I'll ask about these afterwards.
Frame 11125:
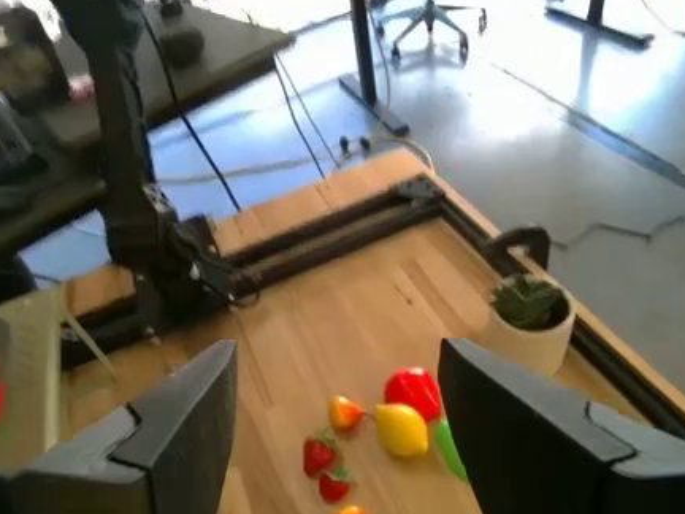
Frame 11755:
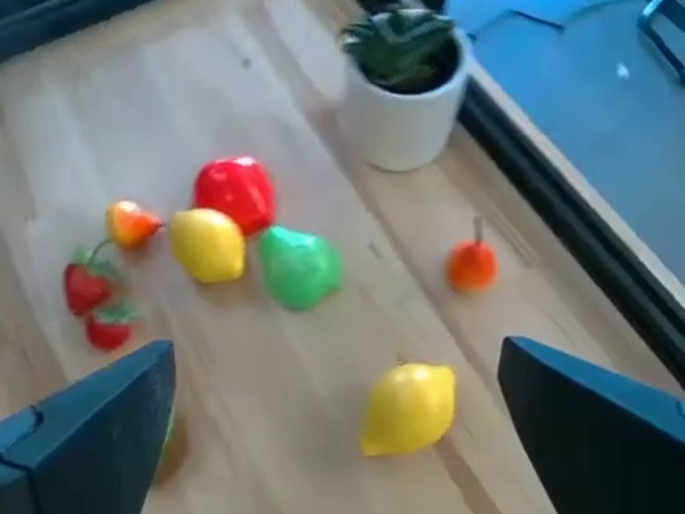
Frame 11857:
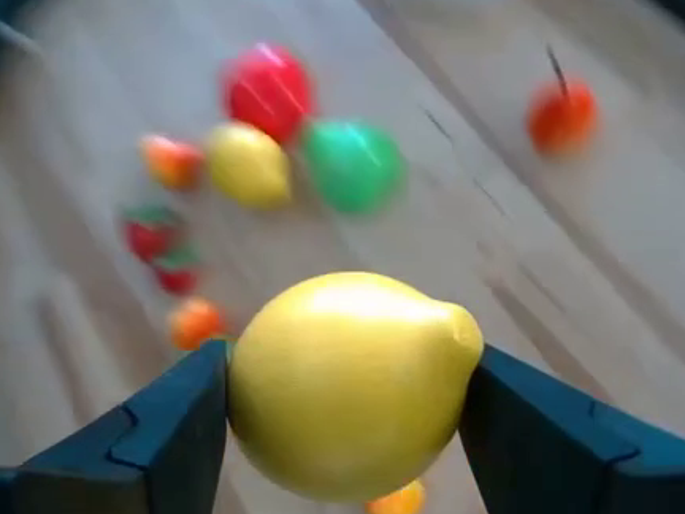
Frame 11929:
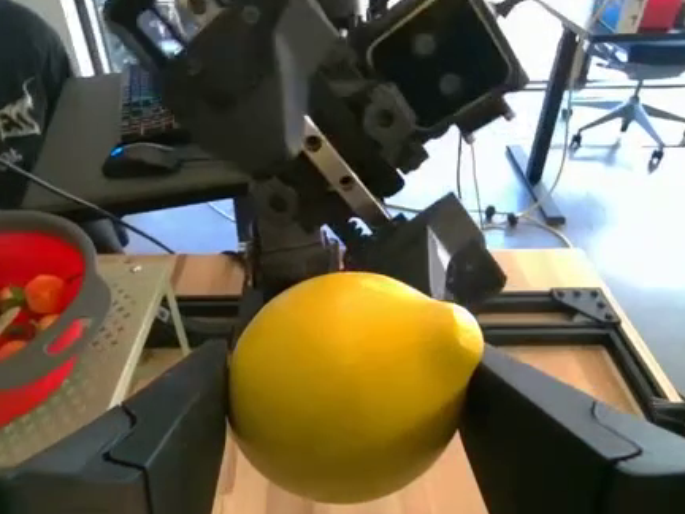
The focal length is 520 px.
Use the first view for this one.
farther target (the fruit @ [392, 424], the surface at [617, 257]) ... the surface at [617, 257]
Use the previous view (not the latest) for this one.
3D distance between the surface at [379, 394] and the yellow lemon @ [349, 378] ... 0.005 m
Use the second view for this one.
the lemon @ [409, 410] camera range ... 0.255 m
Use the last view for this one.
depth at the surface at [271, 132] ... 0.123 m
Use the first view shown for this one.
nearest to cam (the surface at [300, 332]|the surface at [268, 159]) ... the surface at [300, 332]
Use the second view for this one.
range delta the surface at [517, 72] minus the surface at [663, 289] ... 1.242 m
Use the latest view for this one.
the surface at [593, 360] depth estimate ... 0.593 m
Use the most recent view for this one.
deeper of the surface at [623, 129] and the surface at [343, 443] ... the surface at [623, 129]
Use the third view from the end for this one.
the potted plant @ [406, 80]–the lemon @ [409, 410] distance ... 0.192 m
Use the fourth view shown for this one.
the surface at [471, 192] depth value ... 2.567 m
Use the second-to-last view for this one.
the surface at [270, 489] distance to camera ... 0.280 m
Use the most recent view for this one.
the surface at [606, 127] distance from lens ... 3.230 m
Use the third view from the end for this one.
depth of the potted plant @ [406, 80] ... 0.316 m
